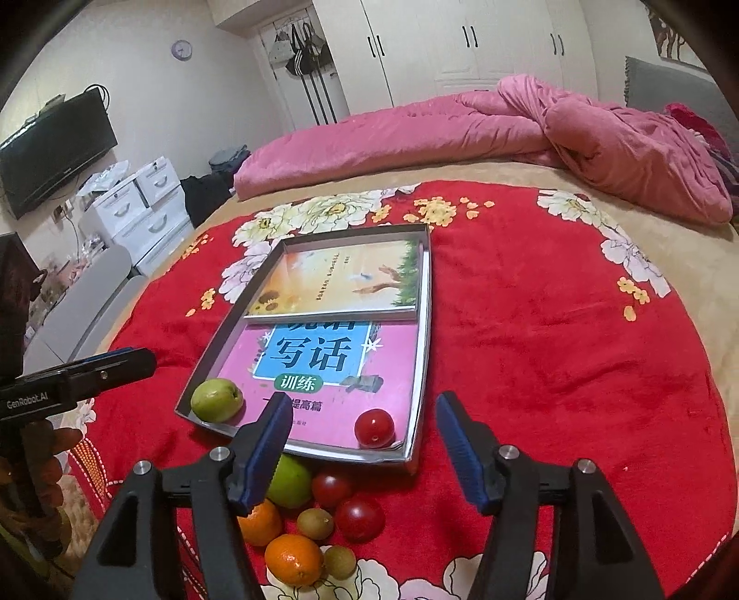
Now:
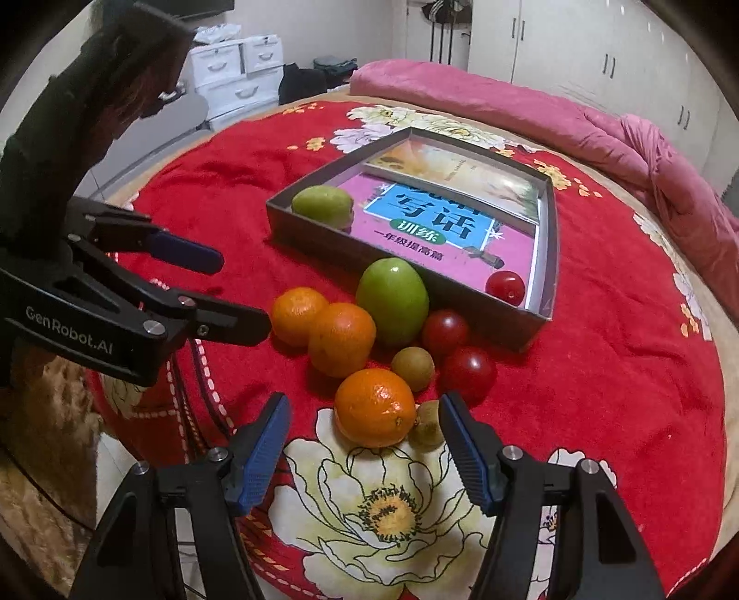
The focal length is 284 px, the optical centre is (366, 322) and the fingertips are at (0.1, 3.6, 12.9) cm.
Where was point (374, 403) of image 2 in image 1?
[283, 566]
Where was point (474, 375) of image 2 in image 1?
[357, 522]
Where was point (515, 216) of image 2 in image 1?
[387, 312]
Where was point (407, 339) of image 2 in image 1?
[303, 504]
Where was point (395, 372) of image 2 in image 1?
[299, 532]
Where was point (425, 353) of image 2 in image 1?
[317, 512]
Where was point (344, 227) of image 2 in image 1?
[238, 410]
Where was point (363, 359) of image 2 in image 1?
[272, 532]
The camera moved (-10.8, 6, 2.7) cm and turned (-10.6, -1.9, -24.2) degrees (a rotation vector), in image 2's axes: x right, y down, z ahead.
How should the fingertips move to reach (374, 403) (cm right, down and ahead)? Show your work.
In image 1: (283, 566)
Lens distortion: too large to triangulate
Depth ≈ 12.9 cm
Right of the camera = (x - centre x) × depth / focal length = (374 - 366) × 12.9 / 284 = 0.4 cm
Down from the camera = (y - centre y) × depth / focal length = (403 - 322) × 12.9 / 284 = 3.7 cm
Offset = (right, down, depth) - fingertips = (0.4, 3.7, 12.9) - (0.1, 3.6, 12.9) = (0.3, 0.1, 0.0) cm
Between the fingers? yes
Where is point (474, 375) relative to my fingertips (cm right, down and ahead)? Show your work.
In image 1: (357, 522)
Lens distortion: too large to triangulate
Depth ≈ 14.6 cm
Right of the camera ≈ 6.0 cm
Down from the camera ≈ 2.9 cm
Offset = (right, down, depth) - fingertips = (6.0, 2.9, 14.6) - (0.1, 3.6, 12.9) = (5.9, -0.7, 1.7) cm
Between the fingers? no
